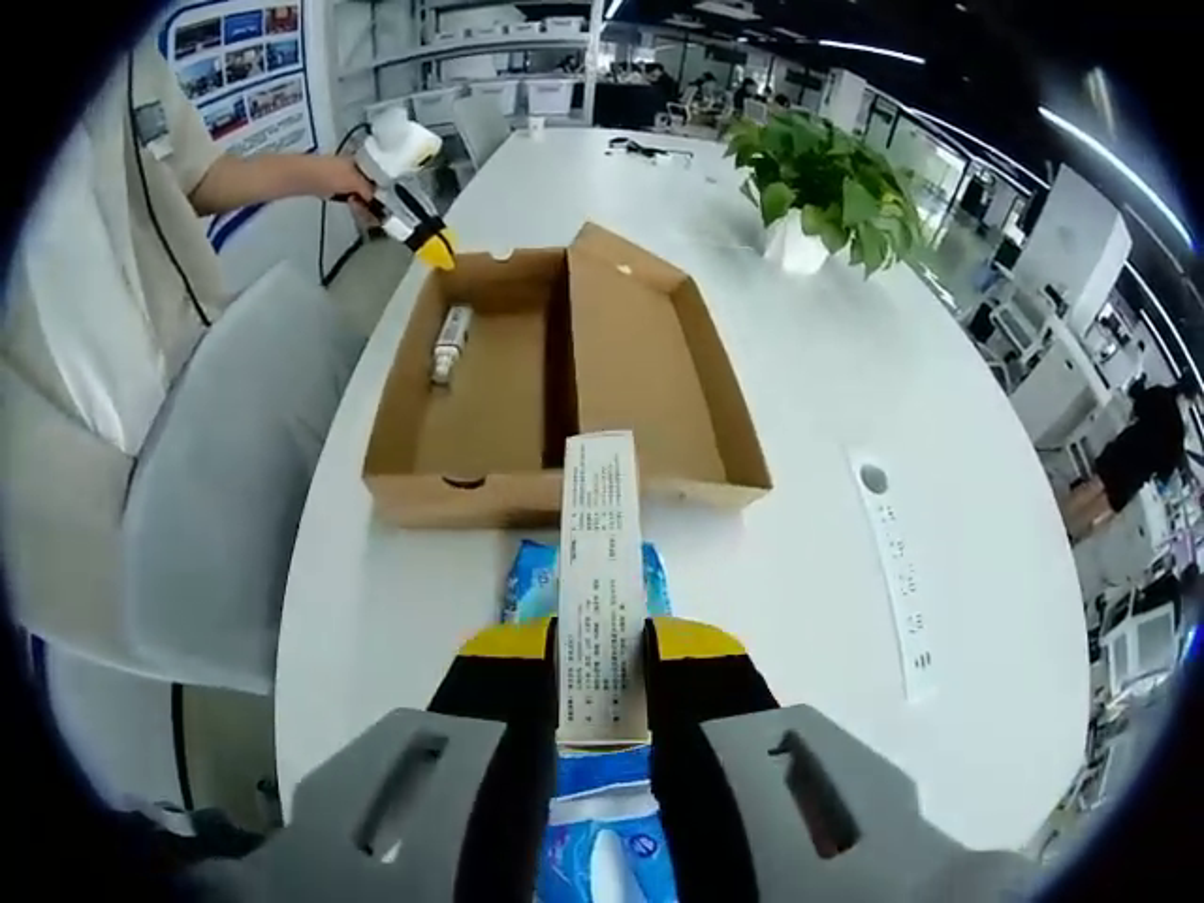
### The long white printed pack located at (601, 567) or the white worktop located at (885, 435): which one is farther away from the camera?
The white worktop

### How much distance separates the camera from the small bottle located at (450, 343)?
Roughly 39.1 cm

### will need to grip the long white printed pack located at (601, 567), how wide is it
Roughly 2.7 cm

